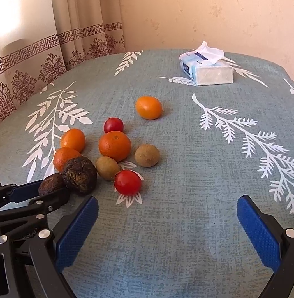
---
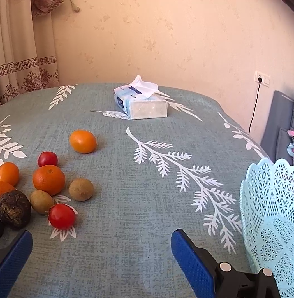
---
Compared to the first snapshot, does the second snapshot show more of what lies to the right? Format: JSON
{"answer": "yes"}
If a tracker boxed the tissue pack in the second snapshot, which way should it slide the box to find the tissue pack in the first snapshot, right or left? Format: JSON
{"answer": "right"}
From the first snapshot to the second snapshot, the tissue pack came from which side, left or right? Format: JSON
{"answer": "right"}
